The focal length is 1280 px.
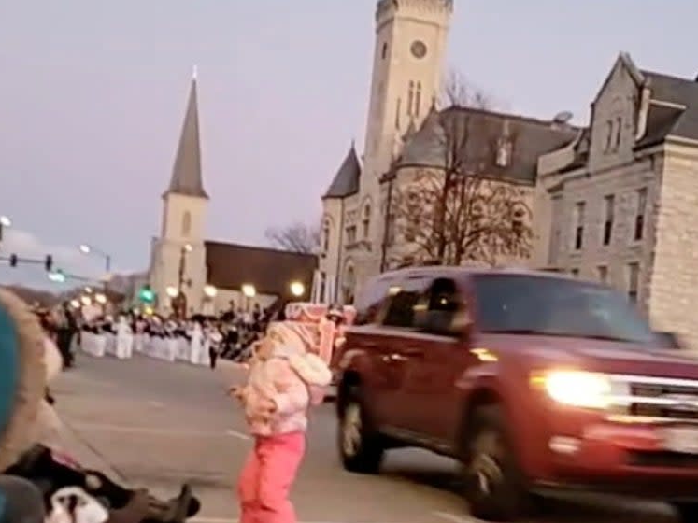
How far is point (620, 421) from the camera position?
335 inches

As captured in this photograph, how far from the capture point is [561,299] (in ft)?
33.6

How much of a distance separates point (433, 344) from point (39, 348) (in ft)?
27.4

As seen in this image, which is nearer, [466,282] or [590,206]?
[466,282]

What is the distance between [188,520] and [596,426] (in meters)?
2.73

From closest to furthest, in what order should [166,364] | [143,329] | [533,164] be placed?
[166,364]
[143,329]
[533,164]

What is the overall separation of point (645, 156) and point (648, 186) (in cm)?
111

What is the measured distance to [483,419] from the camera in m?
9.25

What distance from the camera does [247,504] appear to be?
23.6 feet

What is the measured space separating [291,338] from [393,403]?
13.3 feet

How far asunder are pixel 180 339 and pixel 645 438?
43149 mm

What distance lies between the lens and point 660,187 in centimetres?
4463

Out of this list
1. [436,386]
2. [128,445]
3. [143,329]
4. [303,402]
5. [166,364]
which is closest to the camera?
[303,402]

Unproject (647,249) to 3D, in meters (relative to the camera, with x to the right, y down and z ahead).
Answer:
(10.51, -0.41, 44.97)

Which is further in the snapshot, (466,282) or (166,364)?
(166,364)

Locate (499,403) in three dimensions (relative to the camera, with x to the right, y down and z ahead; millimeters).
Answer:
(1059, 1003, 9028)

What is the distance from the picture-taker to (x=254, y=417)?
6.97 meters

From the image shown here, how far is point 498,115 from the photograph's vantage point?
51.0 metres

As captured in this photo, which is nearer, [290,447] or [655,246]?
[290,447]

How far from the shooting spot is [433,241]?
146ft

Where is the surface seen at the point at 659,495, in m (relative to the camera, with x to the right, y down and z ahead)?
(2.11, 1.59, 8.70)

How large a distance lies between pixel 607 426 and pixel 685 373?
71cm

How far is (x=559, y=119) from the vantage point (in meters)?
78.8
